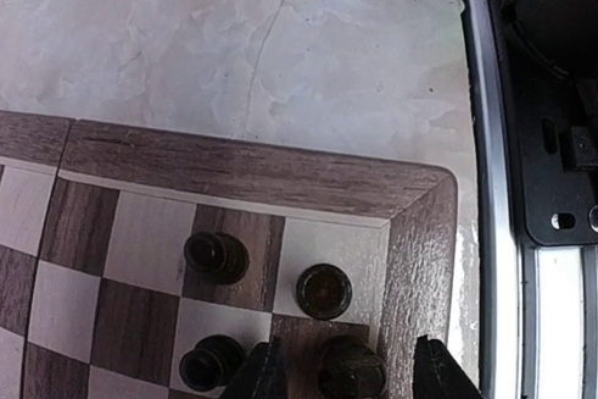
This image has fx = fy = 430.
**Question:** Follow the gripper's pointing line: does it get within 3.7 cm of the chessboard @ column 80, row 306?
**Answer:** no

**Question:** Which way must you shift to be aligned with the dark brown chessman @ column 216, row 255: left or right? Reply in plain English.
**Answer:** Left!

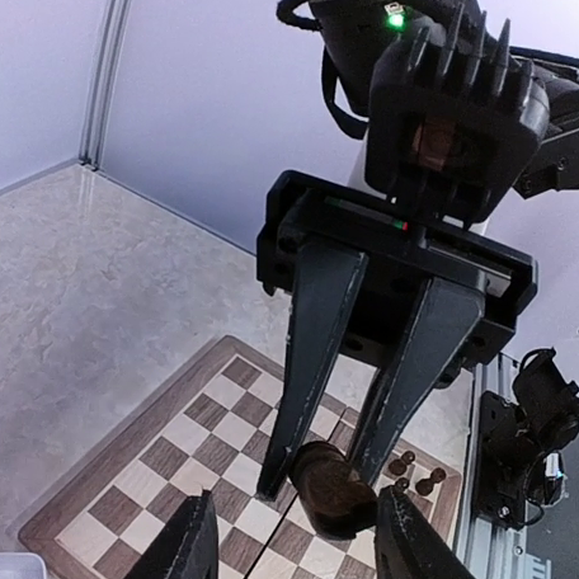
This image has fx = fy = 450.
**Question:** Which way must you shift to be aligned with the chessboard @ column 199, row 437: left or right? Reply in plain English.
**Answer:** Left!

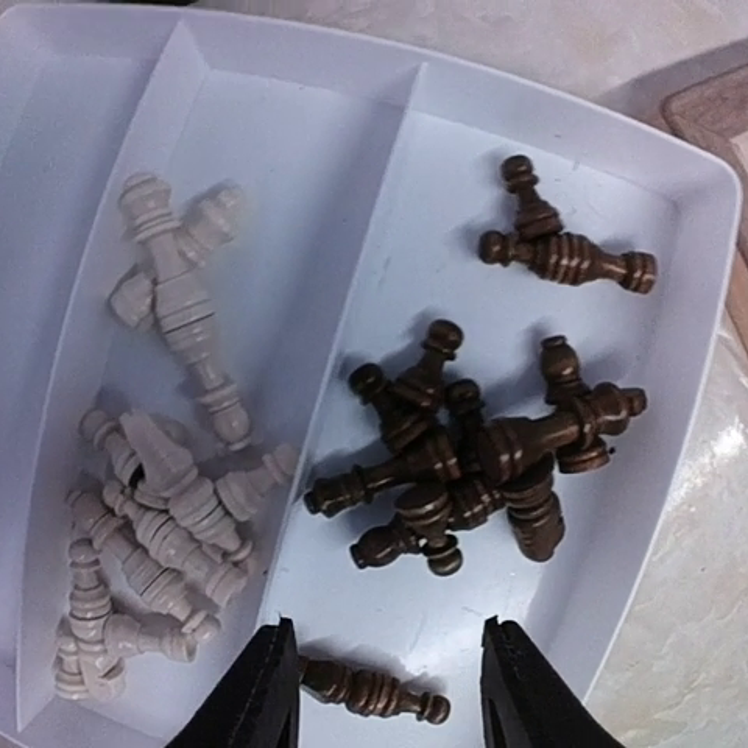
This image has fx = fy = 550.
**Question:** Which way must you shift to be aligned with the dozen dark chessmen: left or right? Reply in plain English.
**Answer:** Right!

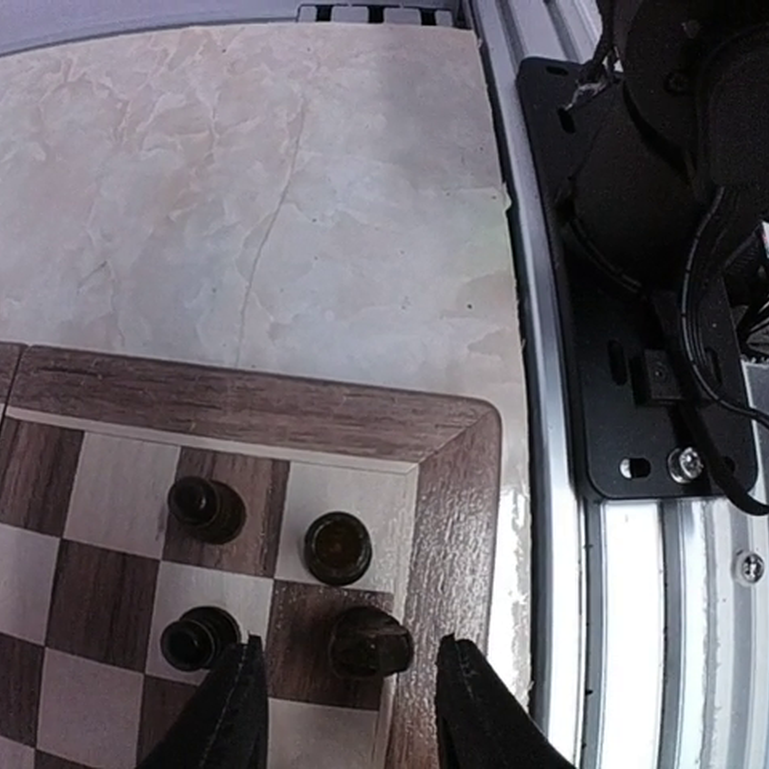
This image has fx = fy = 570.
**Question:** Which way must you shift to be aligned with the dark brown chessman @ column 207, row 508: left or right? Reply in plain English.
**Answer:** Left!

